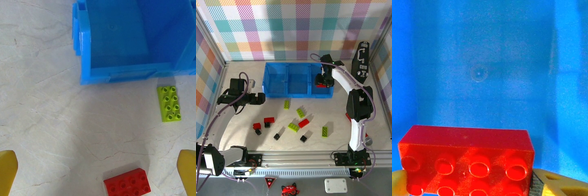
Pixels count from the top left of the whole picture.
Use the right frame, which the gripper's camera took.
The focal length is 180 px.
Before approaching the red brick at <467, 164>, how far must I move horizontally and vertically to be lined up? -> Left by 0.001m / up by 0.014m.
